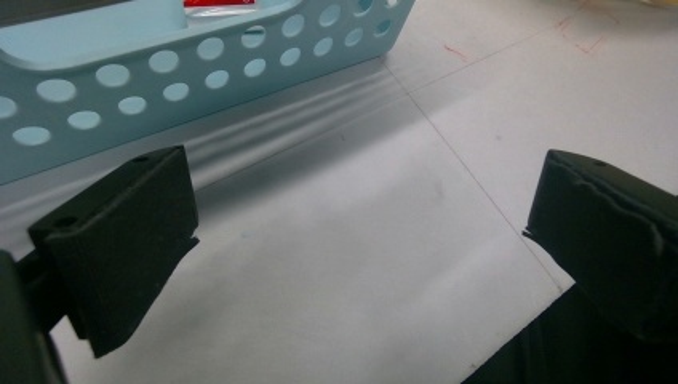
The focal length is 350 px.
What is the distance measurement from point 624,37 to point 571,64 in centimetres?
5.1

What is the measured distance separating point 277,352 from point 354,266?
0.126 ft

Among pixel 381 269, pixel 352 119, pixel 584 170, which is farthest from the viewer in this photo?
pixel 352 119

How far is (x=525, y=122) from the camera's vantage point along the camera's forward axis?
16.7 cm

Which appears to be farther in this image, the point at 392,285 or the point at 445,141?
the point at 445,141

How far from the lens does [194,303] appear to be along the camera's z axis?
113 mm

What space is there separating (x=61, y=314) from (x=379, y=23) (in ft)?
0.46

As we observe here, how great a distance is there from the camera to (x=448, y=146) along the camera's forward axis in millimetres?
154

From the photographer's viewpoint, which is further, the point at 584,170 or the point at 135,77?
the point at 135,77

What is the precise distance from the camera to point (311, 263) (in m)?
0.12

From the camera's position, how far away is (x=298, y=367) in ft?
0.36

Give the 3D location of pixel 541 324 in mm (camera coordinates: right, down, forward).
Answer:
(76, 50, 128)

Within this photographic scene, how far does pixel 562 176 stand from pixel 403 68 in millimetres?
111

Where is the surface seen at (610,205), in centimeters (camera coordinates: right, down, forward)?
(5.0, 0.3, 6.3)

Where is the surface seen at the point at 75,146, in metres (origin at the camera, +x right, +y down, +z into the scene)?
(-0.090, -0.016, 0.119)

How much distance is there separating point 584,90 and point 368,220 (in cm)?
14.4

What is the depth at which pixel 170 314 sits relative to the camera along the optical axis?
111 millimetres

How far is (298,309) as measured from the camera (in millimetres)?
117

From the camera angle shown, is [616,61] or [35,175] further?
[616,61]

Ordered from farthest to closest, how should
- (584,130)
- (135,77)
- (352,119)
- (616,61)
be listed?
(616,61) → (584,130) → (352,119) → (135,77)

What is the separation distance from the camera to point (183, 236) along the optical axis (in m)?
0.08

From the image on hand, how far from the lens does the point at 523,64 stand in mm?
183

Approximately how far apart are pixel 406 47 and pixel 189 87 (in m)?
0.11
